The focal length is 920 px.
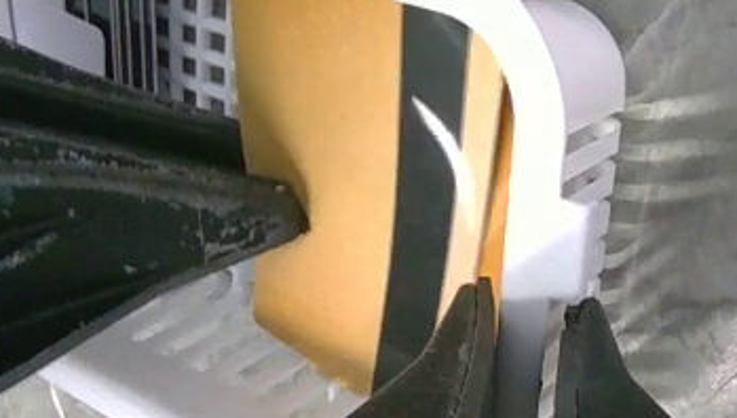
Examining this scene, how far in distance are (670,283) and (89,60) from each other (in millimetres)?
143

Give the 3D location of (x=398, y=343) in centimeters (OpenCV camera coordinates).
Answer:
(0.6, 2.6, 17.8)

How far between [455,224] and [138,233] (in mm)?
55

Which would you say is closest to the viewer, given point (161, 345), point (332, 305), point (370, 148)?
point (370, 148)

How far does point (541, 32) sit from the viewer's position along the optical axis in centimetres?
11.6

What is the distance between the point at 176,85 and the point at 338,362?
0.234 feet

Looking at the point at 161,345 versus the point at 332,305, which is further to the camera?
the point at 161,345

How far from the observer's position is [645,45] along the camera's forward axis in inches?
5.74

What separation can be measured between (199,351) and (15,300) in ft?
0.140

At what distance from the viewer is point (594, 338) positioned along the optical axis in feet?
0.379

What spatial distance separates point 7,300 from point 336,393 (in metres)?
0.061

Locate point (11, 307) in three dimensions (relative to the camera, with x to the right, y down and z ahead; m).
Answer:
(-0.059, 0.017, 0.174)

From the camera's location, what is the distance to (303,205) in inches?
7.17

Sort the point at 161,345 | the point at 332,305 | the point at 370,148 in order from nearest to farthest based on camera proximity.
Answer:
the point at 370,148 < the point at 332,305 < the point at 161,345

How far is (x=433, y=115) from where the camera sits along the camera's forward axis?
154 millimetres

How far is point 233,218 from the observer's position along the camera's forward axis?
17.5cm

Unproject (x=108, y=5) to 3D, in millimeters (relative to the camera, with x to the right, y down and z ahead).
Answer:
(-56, -45, 219)

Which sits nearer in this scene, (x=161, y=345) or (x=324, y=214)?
(x=324, y=214)

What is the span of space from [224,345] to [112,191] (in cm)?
5.3

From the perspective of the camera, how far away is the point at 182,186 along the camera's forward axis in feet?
0.552

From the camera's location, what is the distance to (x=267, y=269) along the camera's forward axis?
0.195m

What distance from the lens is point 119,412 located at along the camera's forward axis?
0.659ft
